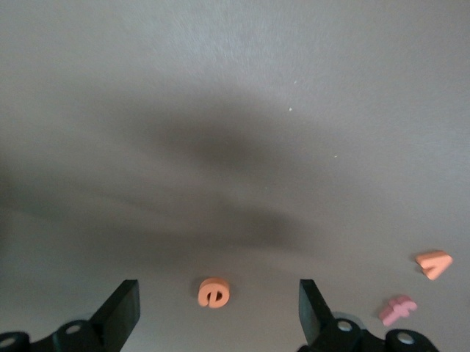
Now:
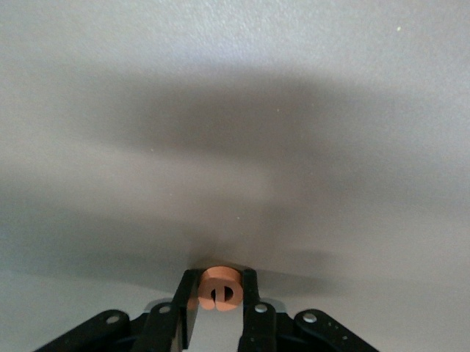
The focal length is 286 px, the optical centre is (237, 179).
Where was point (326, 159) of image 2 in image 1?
[291, 219]
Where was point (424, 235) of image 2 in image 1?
[342, 270]
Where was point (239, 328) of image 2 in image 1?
[219, 321]
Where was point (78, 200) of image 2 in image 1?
[130, 225]
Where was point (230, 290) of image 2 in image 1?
[221, 293]
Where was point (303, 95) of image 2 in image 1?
[283, 183]
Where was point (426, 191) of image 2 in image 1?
[345, 244]
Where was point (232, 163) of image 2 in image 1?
[235, 215]
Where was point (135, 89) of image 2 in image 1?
[186, 165]
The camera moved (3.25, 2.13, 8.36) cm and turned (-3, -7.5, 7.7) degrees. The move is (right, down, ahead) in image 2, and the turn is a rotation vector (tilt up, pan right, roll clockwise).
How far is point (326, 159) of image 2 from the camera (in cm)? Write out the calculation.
In image 1: (291, 219)
Lens distortion: small
With the camera's turn undone = (291, 219) rotated by (3, 7.5, -7.7) degrees = (335, 195)
Disparity in y = 195 - 159 = 36 px
Pixels from centre = 195 - 179 = 16 px
Depth = (focal length · move down - pixels from centre · move ahead) / disparity = (286 · 2.13 - 16 · 8.36) / 36 = (609.18 - 133.76) / 36 = 475.42 / 36 = 13.2 cm
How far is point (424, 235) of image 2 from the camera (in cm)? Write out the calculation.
In image 1: (342, 270)
Lens distortion: small
With the camera's turn undone = (342, 270) rotated by (3, 7.5, -7.7) degrees = (396, 241)
Disparity in x = 396 - 424 = -28 px
Pixels from centre = 396 - 237 = 159 px
Depth = (focal length · move right - pixels from centre · move ahead) / disparity = (286 · 3.25 - 159 · 8.36) / (-28) = (929.5 - 1329.24) / (-28) = -399.74 / (-28) = 14.3 cm
